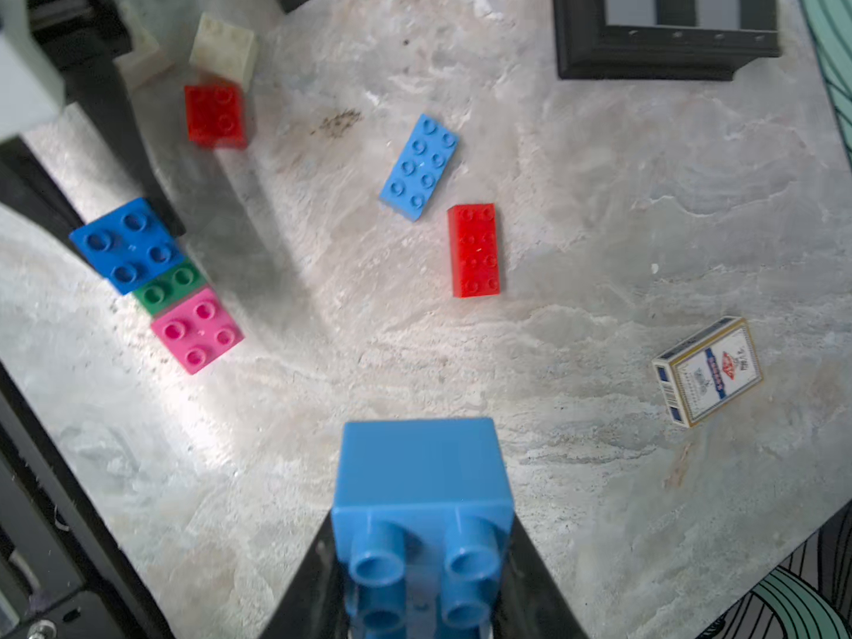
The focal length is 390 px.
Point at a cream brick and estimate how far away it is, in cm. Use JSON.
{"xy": [224, 44], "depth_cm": 24.6}
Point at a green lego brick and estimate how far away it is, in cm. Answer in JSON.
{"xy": [167, 288], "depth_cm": 18.8}
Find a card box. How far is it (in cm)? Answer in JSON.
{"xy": [708, 370], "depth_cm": 34.1}
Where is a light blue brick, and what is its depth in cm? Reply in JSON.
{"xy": [419, 476], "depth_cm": 7.6}
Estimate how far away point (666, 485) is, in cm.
35.2
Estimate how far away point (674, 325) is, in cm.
35.1
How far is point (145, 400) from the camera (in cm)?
26.3
